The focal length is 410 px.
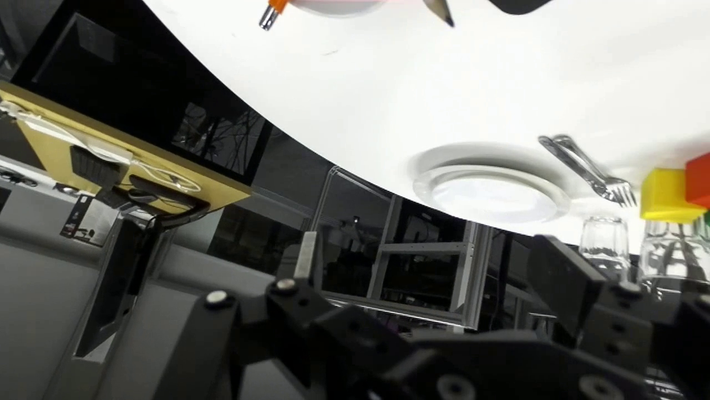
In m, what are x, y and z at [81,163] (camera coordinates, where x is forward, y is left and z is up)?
(1.222, 0.834, 0.115)

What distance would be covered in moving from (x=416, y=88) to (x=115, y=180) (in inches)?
47.87

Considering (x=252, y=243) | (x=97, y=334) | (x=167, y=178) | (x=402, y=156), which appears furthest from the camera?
(x=252, y=243)

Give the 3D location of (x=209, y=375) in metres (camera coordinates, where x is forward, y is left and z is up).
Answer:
(0.082, 0.030, -0.036)

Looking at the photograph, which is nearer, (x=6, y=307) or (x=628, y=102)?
(x=628, y=102)

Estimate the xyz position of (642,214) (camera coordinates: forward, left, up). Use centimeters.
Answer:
(49.7, -35.5, -1.6)

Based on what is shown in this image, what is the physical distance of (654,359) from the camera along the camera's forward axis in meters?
0.113

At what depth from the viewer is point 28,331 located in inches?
110.26

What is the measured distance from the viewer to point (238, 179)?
1.110 m

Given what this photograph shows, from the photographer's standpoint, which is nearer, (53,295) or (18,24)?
(18,24)

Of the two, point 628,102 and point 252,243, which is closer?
point 628,102

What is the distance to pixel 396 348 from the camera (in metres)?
0.085

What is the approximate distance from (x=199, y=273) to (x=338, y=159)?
9.964 feet

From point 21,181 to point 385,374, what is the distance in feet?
8.632

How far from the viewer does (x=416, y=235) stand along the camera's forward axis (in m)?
2.703

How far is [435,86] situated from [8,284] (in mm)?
3450

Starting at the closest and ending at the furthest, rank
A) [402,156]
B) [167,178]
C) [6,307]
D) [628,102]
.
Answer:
[628,102]
[402,156]
[167,178]
[6,307]

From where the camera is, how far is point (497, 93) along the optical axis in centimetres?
42.9

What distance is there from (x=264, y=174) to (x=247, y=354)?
3028mm

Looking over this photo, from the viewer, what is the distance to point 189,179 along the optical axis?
112.2 centimetres

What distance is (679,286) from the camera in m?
0.480

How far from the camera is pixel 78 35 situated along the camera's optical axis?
1.074m

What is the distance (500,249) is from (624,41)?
1914mm
